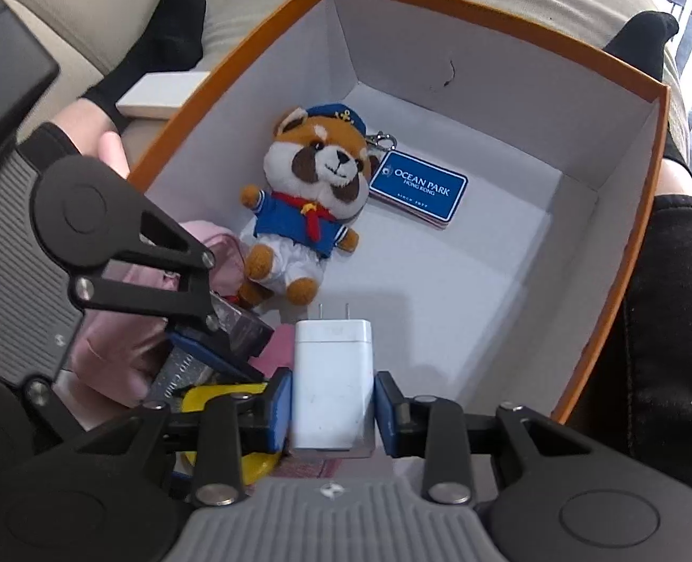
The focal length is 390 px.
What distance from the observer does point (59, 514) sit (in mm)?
42

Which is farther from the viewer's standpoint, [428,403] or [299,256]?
[299,256]

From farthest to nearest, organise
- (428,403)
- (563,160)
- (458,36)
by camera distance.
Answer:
(563,160)
(458,36)
(428,403)

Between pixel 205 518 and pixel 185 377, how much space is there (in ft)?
0.52

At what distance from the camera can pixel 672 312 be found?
6.09 inches

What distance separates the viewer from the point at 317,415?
0.390 ft

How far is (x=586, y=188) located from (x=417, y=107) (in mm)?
134

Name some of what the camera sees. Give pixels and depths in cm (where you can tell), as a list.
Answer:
- pink pouch (119,331)
- red panda plush (312,194): 22.5 cm
- white block (161,96): 30.8 cm
- blue Ocean Park tag (418,190): 25.0 cm
- orange-rimmed white box (602,251)
- white wall charger (334,383): 12.4 cm

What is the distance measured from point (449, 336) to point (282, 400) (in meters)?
0.14

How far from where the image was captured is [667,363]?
143 mm

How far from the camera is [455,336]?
0.22 meters

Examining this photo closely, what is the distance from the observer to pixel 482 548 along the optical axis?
43mm

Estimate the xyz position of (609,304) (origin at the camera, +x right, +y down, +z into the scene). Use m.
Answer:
(0.092, 0.008, 0.116)

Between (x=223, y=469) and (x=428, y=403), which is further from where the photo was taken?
(x=428, y=403)

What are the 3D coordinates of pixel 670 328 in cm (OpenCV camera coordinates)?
(16.7, 2.4, 15.2)

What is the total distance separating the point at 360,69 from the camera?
26.4cm

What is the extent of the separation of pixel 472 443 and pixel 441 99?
22.5 centimetres

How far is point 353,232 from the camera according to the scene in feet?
0.80
